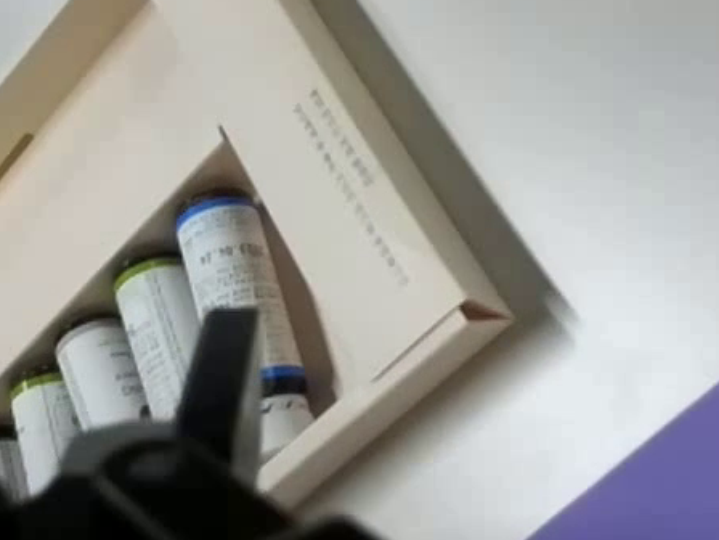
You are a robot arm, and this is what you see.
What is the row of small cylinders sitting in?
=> An open beige box
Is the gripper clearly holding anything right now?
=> No, nothing is clearly held
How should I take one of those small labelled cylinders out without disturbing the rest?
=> Grip it gently around its sides and lift it straight up, clear of its neighbours.
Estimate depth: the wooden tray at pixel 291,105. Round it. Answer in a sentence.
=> The wooden tray at pixel 291,105 sits about 0.31 m away.
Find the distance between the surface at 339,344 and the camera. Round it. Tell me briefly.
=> About 0.32 m from the camera.
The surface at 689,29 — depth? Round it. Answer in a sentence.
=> That's 0.28 m.
